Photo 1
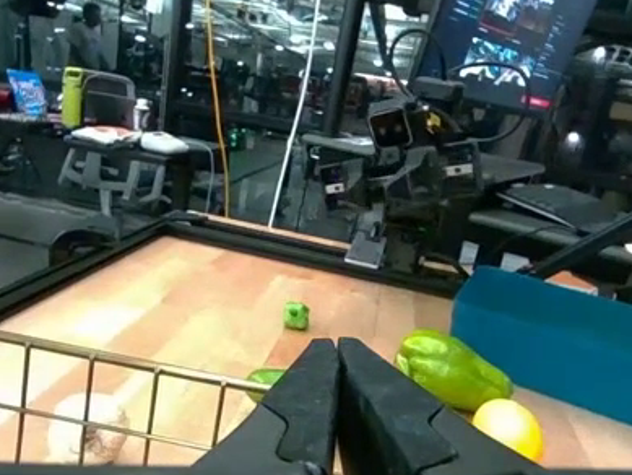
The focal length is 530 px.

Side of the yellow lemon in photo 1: right.
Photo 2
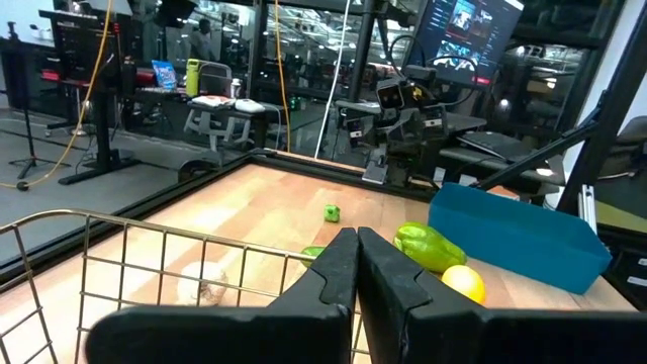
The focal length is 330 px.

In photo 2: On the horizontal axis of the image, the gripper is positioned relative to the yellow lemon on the left.
